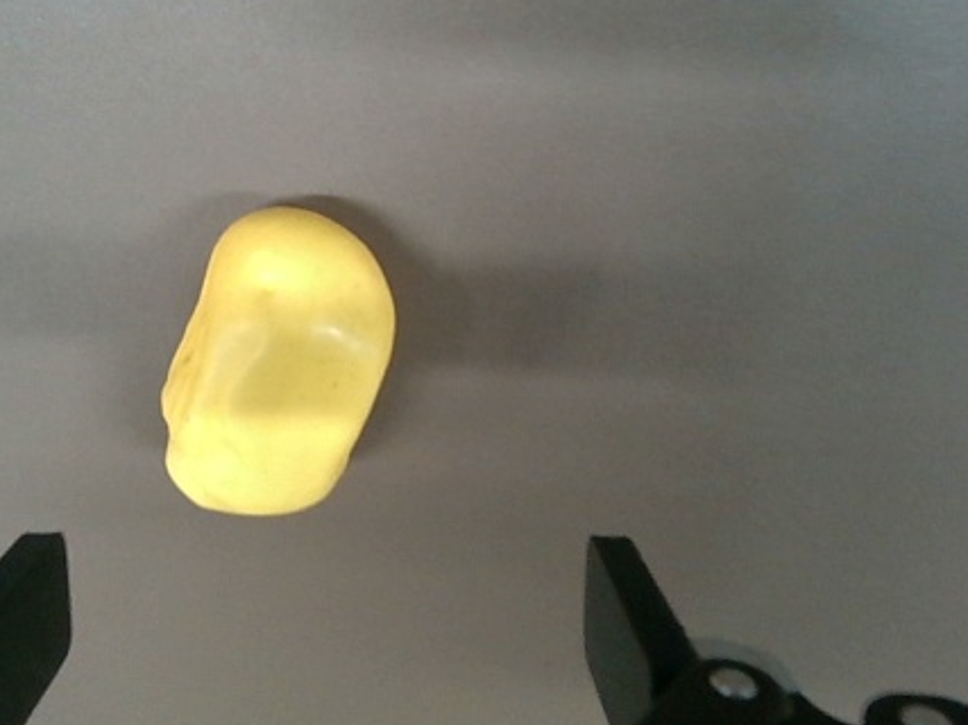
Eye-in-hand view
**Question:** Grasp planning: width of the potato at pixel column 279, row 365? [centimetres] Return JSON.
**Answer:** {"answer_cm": 5.3}

